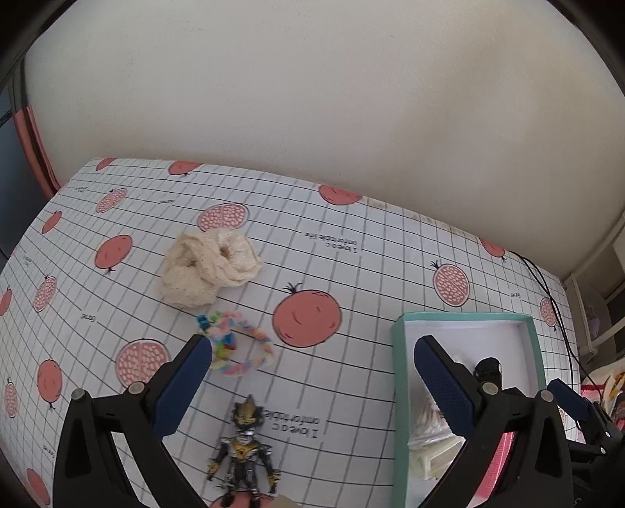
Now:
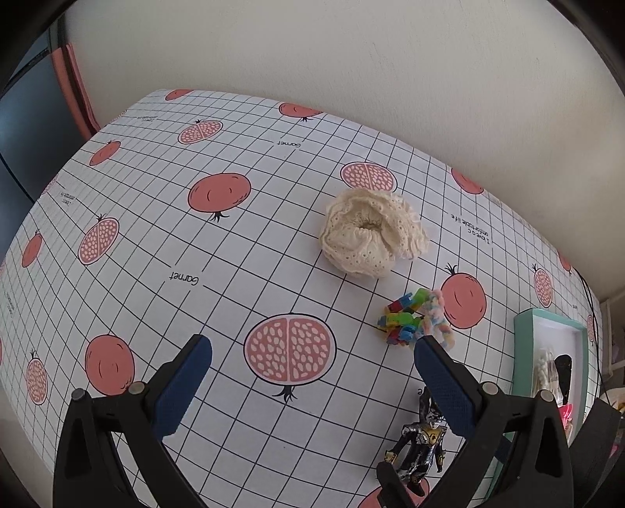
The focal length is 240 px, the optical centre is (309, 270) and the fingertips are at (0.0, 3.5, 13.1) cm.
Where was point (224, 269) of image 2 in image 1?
[108, 309]
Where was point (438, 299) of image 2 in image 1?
[225, 319]
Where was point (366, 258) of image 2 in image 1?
[178, 290]
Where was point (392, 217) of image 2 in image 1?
[199, 252]
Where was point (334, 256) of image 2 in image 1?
[162, 292]
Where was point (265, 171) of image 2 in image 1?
[143, 229]
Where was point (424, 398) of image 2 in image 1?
[233, 414]
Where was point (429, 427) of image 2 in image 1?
[237, 441]
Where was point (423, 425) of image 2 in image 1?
[234, 438]
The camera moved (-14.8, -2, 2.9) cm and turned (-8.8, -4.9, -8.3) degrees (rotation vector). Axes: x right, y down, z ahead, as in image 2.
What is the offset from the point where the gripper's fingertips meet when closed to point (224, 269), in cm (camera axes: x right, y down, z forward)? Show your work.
Same point in image 1: (108, 309)
Lens distortion: too large to triangulate
Depth by eye ≈ 20.2 cm
Right of the camera ≈ -7.5 cm
Down from the camera ≈ -0.1 cm
Offset = (right, down, depth) - fingertips = (-7.5, -0.1, 20.2) - (0.0, 3.5, 13.1) = (-7.5, -3.6, 7.1) cm
Would closing now pinch that exact spot? no
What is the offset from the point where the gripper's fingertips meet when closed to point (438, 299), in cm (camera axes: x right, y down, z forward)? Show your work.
Same point in image 1: (225, 319)
Lens distortion: too large to triangulate
Depth by eye ≈ 15.4 cm
Right of the camera ≈ 9.2 cm
Down from the camera ≈ 2.1 cm
Offset = (right, down, depth) - fingertips = (9.2, 2.1, 15.4) - (0.0, 3.5, 13.1) = (9.2, -1.4, 2.3) cm
Would closing now pinch that exact spot? no
